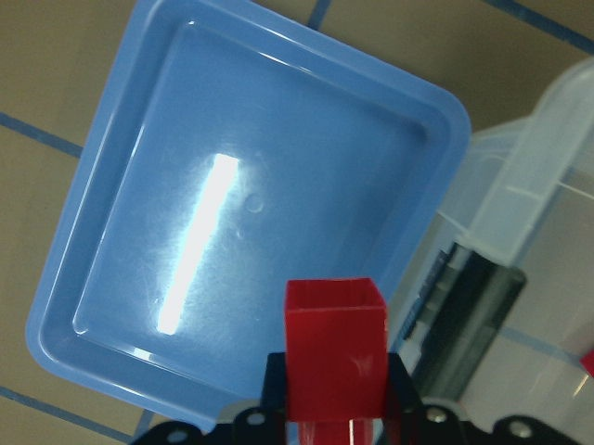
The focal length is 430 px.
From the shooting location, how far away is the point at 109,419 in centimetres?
40.0

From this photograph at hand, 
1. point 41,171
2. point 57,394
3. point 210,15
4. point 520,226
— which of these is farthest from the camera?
point 57,394

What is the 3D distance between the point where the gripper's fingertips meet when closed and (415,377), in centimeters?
6.0

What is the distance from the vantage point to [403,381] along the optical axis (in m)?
0.134

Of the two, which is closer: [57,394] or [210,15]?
[210,15]

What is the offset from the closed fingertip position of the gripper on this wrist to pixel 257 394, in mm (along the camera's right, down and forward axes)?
(-51, 99, 234)

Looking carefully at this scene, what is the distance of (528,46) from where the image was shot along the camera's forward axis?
33.6cm

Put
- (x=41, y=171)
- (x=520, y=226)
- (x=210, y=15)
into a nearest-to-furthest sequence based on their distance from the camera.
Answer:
(x=520, y=226) → (x=210, y=15) → (x=41, y=171)

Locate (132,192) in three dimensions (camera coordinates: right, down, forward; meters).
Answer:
(-0.139, -0.026, 0.357)

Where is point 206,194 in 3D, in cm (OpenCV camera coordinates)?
(-7.7, -2.5, 35.7)

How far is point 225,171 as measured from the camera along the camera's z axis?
13.94 inches

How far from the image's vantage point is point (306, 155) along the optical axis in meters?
0.351

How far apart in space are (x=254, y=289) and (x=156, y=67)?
197 mm

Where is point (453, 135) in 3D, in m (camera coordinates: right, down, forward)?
(0.116, -0.067, 0.324)

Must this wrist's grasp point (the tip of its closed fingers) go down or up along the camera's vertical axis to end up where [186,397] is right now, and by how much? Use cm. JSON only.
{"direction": "down", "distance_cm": 9.6}

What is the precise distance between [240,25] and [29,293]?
0.949 feet

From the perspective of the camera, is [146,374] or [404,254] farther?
[146,374]

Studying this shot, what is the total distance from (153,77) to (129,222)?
119 millimetres

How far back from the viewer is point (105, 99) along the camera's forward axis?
317mm

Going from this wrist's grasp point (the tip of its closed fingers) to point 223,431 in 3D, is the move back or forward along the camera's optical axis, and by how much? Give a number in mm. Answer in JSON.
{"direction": "back", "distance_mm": 47}

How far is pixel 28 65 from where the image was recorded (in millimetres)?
340

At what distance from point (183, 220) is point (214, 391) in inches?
6.29

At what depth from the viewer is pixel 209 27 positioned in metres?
0.329

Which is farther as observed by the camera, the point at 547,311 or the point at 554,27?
the point at 547,311

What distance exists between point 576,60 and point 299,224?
255 mm

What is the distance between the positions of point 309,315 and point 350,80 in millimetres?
242

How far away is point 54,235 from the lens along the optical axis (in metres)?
0.336
